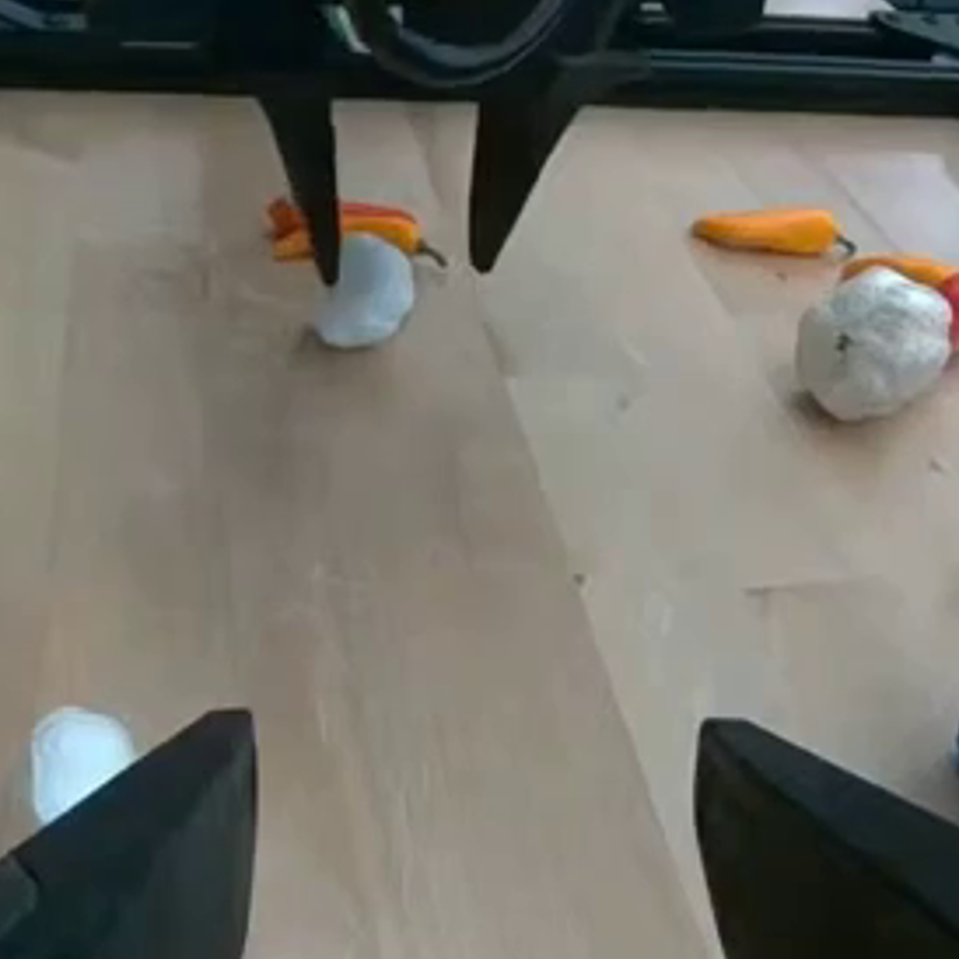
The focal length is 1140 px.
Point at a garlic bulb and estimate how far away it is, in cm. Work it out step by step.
Pixel: (376, 292)
Opposite edges: (352, 349), (387, 243)
Span in the image = √((387 - 352)² + (349 - 243)²) = 112 px
Actual span ≈ 3.5 cm
Distance = focal length · actual span / span in the image = 1140 · 3.5 / 112 = 35.6 cm
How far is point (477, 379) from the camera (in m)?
0.372
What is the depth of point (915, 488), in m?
0.353
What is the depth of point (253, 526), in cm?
31.5
